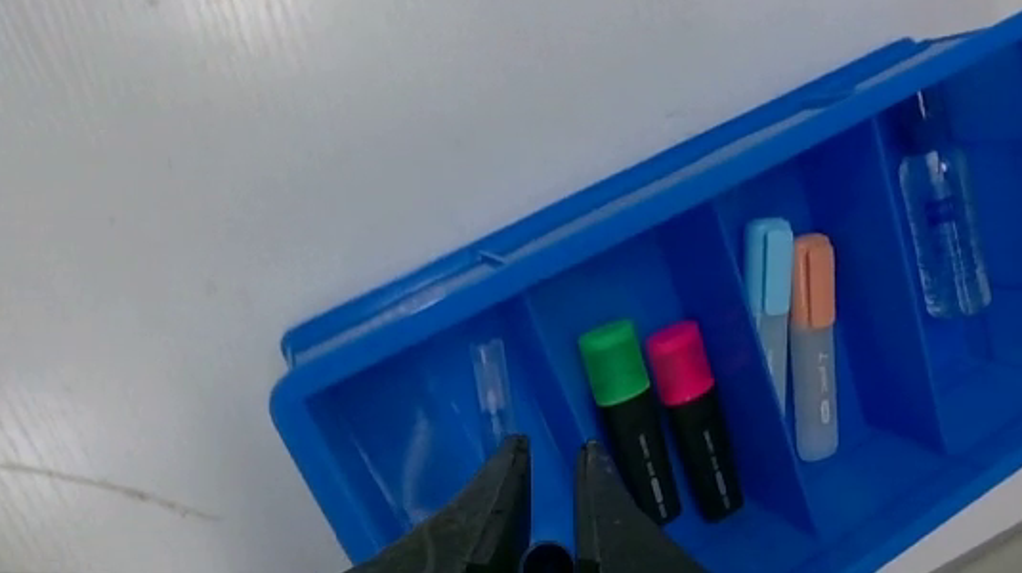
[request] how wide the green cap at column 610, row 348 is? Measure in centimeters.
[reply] Probably around 2.5 cm.
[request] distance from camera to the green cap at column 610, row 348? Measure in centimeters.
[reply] Estimated at 32.9 cm.
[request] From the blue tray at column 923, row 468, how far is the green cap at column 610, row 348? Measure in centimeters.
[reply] It's about 17.0 cm.
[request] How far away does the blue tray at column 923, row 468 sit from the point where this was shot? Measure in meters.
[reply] The camera is 0.366 m from the blue tray at column 923, row 468.
